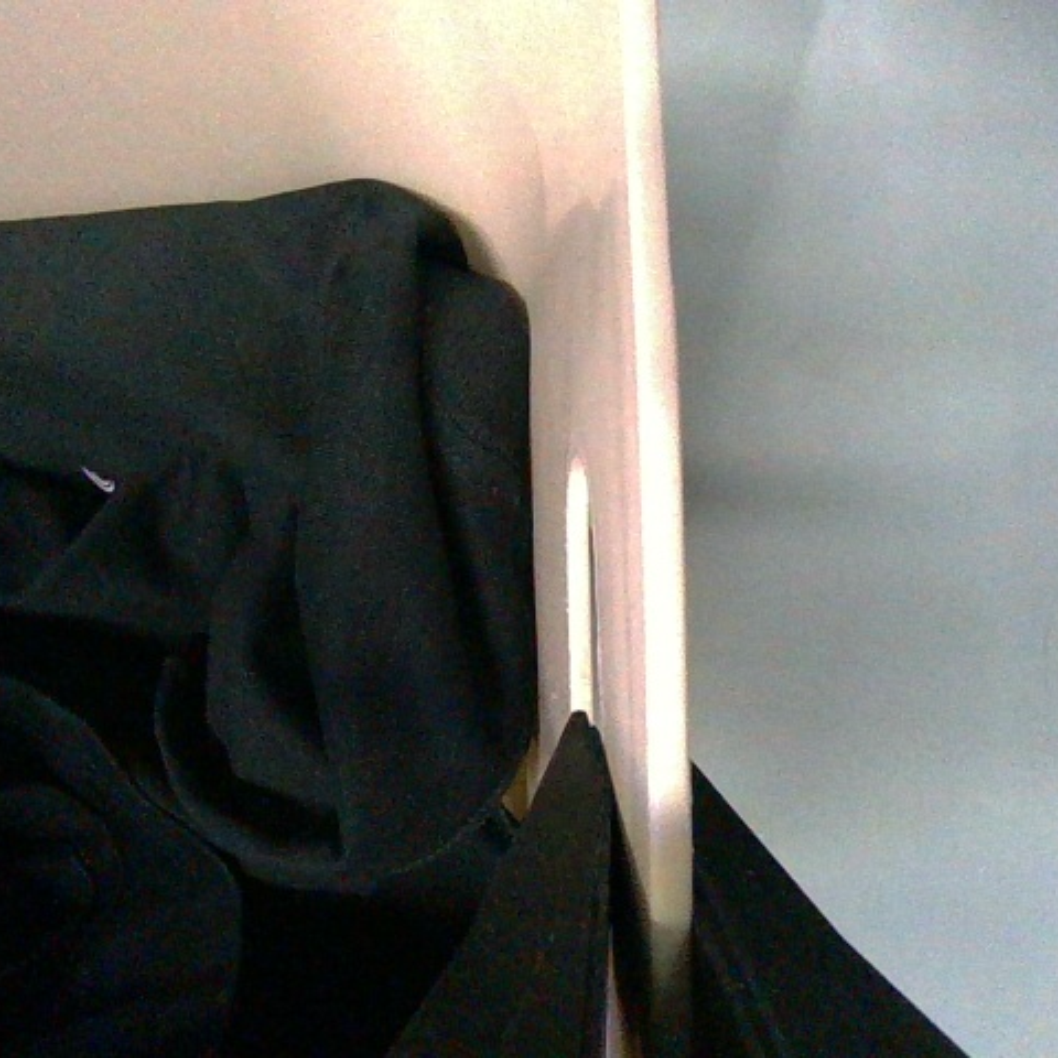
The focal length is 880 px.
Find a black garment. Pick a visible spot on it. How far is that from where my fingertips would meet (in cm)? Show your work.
Where the fingertips would meet: at (587, 737), depth ≈ 10.0 cm
Black garment: at (206, 505), depth ≈ 24.5 cm
Ahead = object depth − fingertip depth = 24.5 − 10.0 = 14.5 cm
Right of the fingertips ≈ -9.5 cm
Down from the fingertips ≈ -3.2 cm
Total distance = √(ahead² + right² + down²) = √(14.5² + (-9.5)² + (-3.2)²) = 17.6 cm
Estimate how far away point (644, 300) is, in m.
0.070
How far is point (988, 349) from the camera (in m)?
0.306
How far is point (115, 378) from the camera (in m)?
0.210
